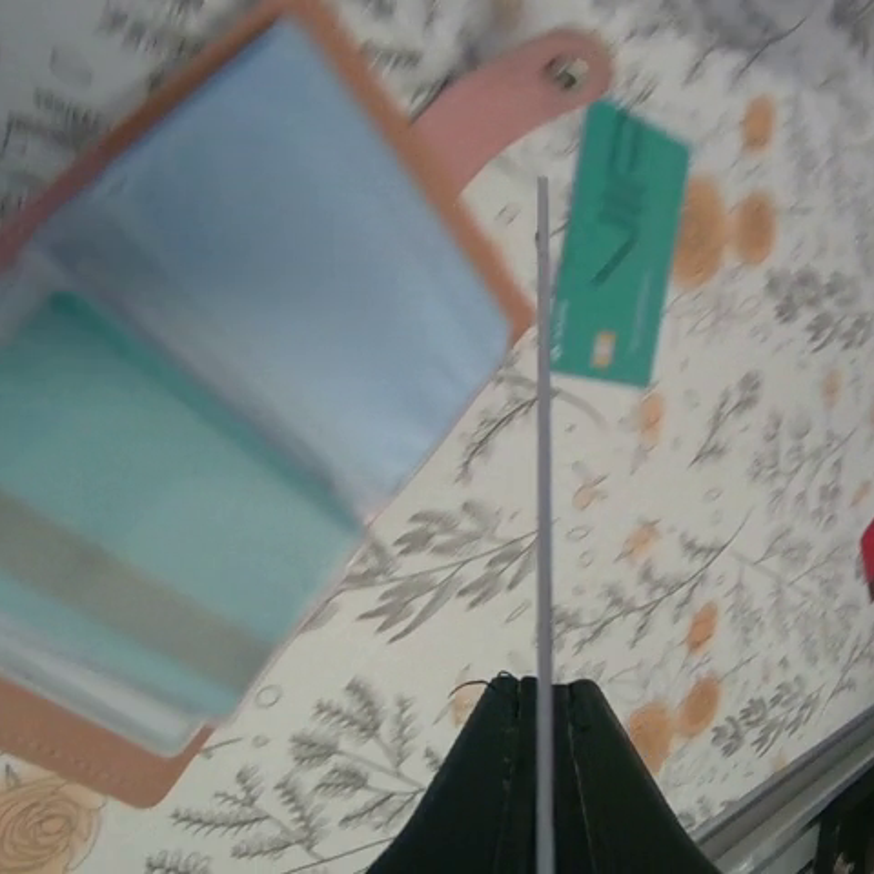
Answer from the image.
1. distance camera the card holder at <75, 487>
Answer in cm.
15 centimeters
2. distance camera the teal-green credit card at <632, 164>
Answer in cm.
25 centimeters
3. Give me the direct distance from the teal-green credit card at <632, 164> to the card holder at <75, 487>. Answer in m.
0.19 meters
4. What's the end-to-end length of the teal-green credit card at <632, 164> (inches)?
3 inches
